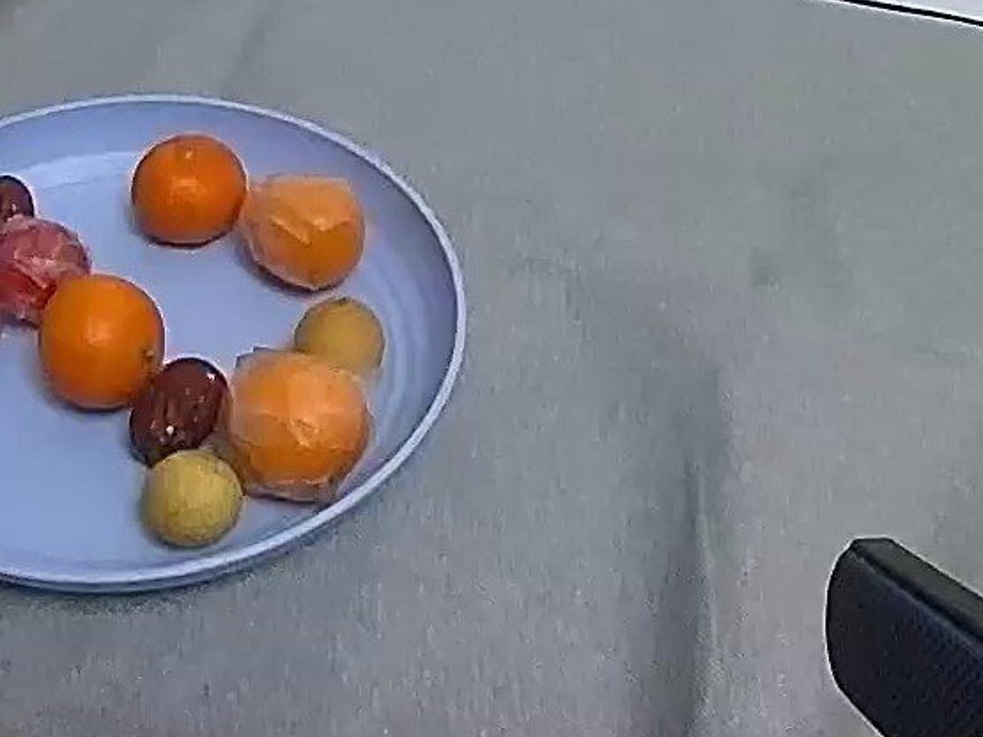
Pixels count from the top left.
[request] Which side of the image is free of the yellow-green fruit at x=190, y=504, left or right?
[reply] right
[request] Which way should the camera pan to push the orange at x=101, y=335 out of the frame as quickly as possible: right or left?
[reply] right
